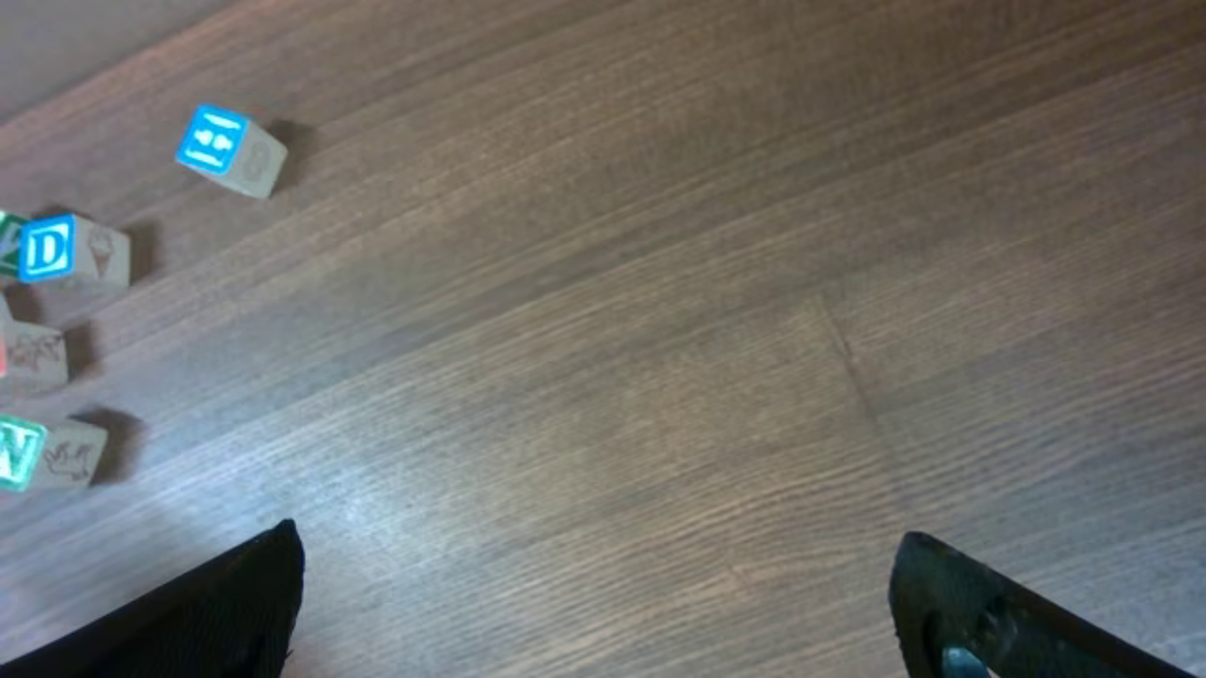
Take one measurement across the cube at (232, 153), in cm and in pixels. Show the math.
True span ~ 3.3 cm
Edges: (219, 181), (249, 118)
Span in the image = sqrt((249 - 219)**2 + (181 - 118)**2) = 70 px
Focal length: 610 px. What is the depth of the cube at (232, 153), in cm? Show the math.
Distance = focal length * true span / span in the image = 610 * 3.3 / 70 = 28.8 cm
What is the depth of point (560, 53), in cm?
30.5
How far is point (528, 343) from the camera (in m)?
0.28
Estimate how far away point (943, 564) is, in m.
0.08
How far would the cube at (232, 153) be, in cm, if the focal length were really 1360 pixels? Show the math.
Distance = focal length * true span / span in the image = 1360 * 3.3 / 70 = 64.1 cm
